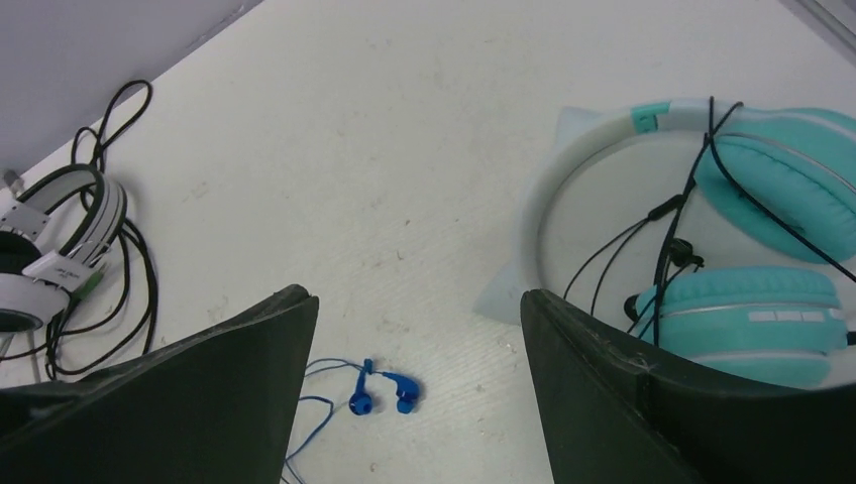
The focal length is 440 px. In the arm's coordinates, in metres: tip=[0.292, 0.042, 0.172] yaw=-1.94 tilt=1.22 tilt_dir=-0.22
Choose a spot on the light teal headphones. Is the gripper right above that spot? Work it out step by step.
Light teal headphones: at (750, 320)
Where the gripper would land: (513, 340)
Offset right in the picture ≈ 0.121 m
Offset up in the picture ≈ -0.002 m
Picture right, in the arm's axes = (cos(yaw), sin(yaw)) = (cos(-1.94), sin(-1.94)) = (-0.361, -0.933)
Picture up, in the arm's axes = (-sin(yaw), cos(yaw)) = (0.933, -0.361)
Move = offset right × picture right + offset up × picture up = 0.121 × (-0.361, -0.933) + (-0.002) × (0.933, -0.361) = (-0.046, -0.112) m
New position = tip + move = (0.292, 0.042) + (-0.046, -0.112) = (0.246, -0.070) m
Distance to move = √((-0.046)² + (-0.112)²) = 0.121 m
Lined up (within 0.02 m)? 0.121 ≥ 0.02, so no
